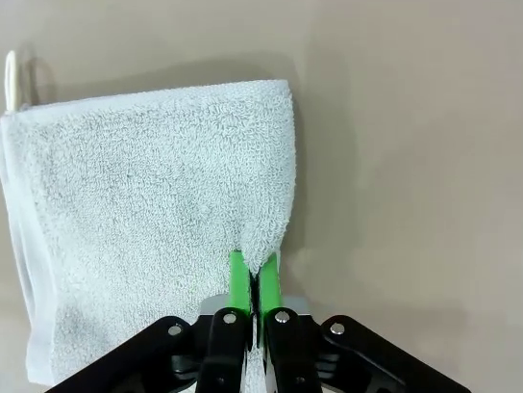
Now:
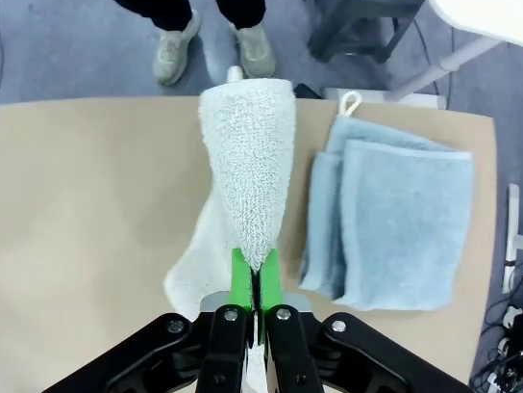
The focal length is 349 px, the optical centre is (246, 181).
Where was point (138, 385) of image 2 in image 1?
on the gripper
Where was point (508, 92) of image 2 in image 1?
out of view
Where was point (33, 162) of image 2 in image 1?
[142, 19]
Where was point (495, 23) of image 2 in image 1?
out of view
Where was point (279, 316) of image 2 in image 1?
on the gripper
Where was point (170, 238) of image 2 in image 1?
[507, 156]
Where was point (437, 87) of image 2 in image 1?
out of view
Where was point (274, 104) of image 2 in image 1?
moved
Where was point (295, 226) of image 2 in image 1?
out of view
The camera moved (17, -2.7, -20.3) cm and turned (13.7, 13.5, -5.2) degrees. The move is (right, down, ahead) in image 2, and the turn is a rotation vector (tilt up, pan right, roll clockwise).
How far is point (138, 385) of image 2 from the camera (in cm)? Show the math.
In image 1: it moves with the camera, so can't triangulate
Depth ≈ 9.3 cm
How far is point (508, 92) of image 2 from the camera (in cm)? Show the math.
In image 1: out of view, so can't triangulate
Depth ≈ 126.9 cm
